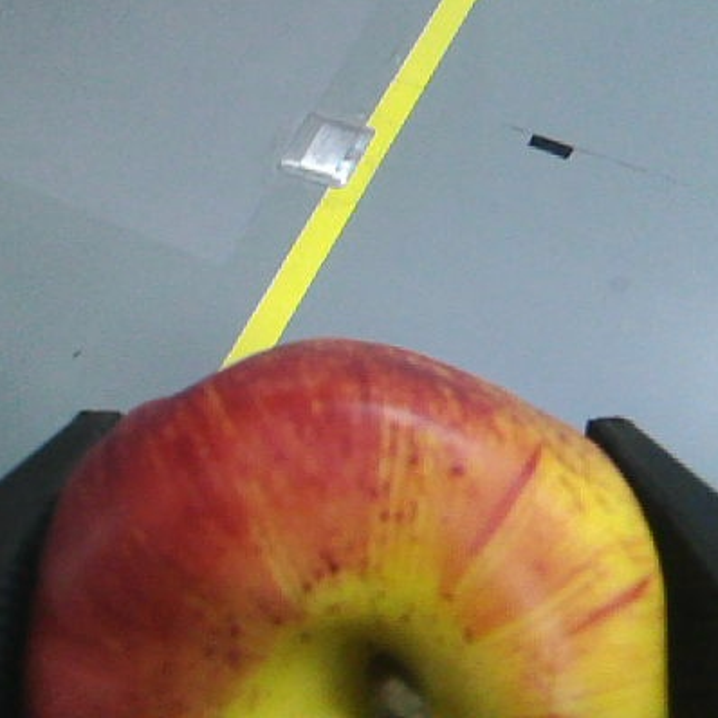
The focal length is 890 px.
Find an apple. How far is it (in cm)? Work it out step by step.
Position in the image: (343, 529)
Opposite edges: (49, 528), (646, 528)
Span in pixels = 646 - 49 = 597 px
True span ≈ 6.3 cm
Distance from the camera = focal length * true span / span in pixels = 890 * 6.3 / 597 = 9.4 cm
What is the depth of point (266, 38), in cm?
154.4
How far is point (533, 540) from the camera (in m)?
0.088
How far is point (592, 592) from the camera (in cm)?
8.8
